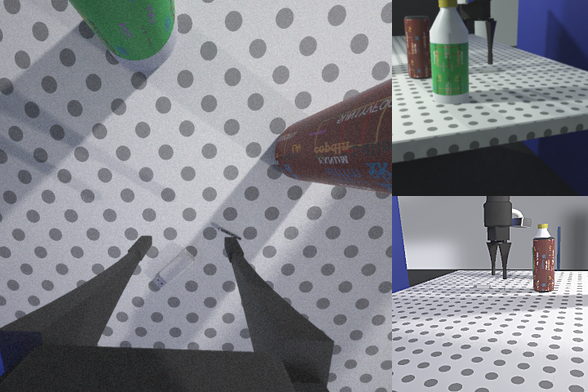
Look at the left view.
- distance camera to the can seen at (x=343, y=143) (centimeters): 7.7
- point (x=365, y=72) depth (centimeters): 13.8
- lens-to-bolt seen at (x=229, y=233) distance (centimeters): 16.5
- distance camera to point (x=40, y=129) (centimeters): 15.6
- camera range to the plug seen at (x=174, y=268) (centimeters): 16.9
- point (x=354, y=321) range from camera (centimeters): 18.2
- further back: point (x=297, y=27) or point (x=5, y=120): point (x=5, y=120)
- point (x=144, y=169) observed depth (centimeters): 15.9
